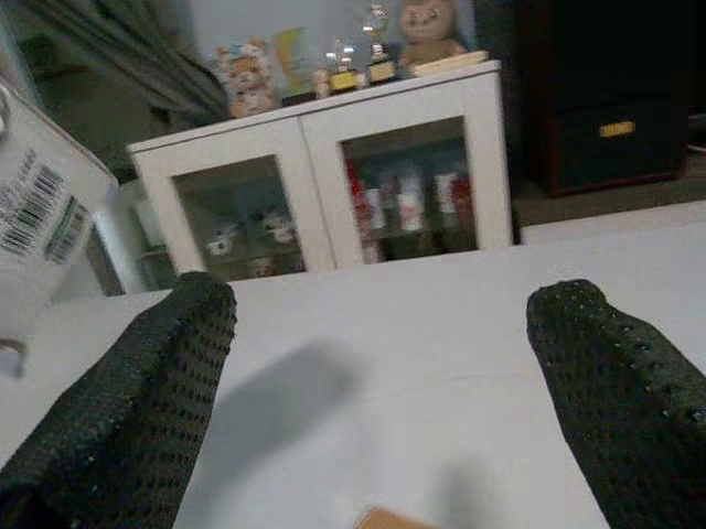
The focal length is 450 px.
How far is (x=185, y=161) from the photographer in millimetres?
910

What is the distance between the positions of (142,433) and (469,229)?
0.87 m

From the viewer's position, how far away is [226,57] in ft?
3.35

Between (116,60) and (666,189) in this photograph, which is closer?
(666,189)

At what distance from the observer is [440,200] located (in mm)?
932

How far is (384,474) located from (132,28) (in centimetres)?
119.0

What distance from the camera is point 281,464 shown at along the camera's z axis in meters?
0.25

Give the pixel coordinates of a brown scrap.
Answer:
[386, 518]

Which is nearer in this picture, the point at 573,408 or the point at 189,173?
the point at 573,408

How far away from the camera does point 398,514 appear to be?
202 millimetres

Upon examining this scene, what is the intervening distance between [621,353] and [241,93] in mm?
1111

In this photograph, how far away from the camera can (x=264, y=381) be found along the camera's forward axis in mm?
324

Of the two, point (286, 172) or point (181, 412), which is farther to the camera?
point (286, 172)

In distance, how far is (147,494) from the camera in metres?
0.06

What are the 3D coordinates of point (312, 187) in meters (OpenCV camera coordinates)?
(-0.081, -0.143, 0.898)

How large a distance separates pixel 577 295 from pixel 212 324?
7.2 centimetres

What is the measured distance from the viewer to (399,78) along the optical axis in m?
1.01

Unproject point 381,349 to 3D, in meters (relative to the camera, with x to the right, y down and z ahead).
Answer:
(0.021, 0.067, 0.331)
